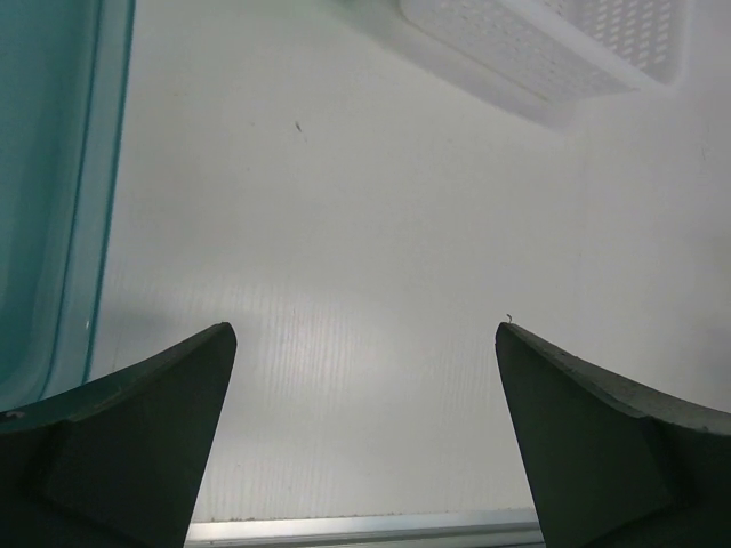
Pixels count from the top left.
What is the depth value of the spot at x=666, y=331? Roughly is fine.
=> 0.48 meters.
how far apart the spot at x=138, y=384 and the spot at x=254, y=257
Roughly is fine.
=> 0.22 meters.
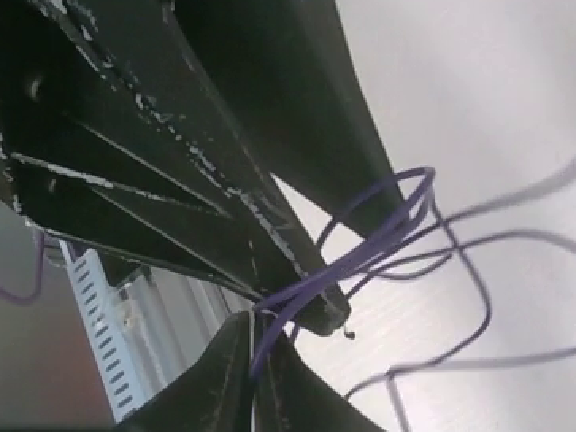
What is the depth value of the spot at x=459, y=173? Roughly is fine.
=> 0.39 meters.
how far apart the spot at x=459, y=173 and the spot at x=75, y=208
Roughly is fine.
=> 0.29 meters.
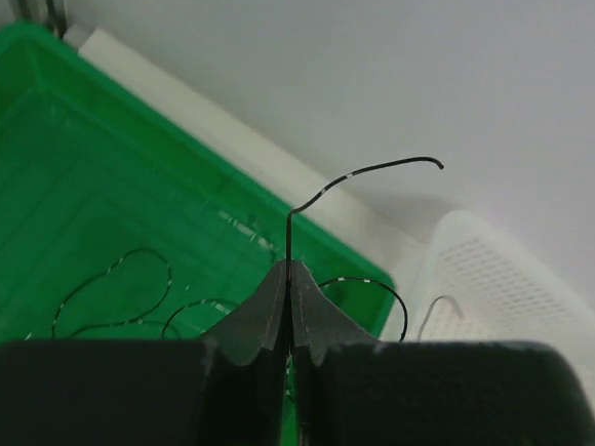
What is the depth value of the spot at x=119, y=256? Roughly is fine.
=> 0.34 meters.
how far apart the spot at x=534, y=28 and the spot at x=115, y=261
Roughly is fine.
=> 0.34 meters.
